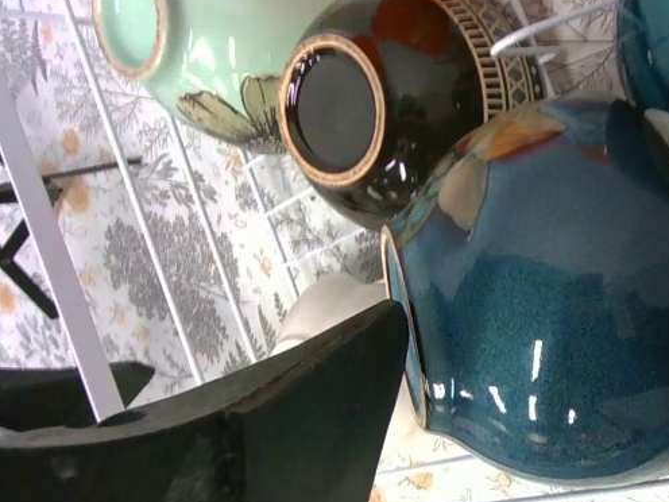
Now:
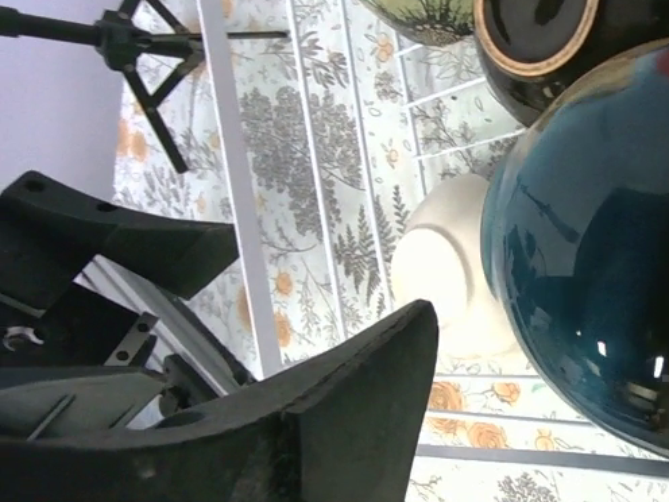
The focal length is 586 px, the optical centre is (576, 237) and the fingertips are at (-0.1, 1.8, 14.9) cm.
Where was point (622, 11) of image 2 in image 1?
[427, 106]
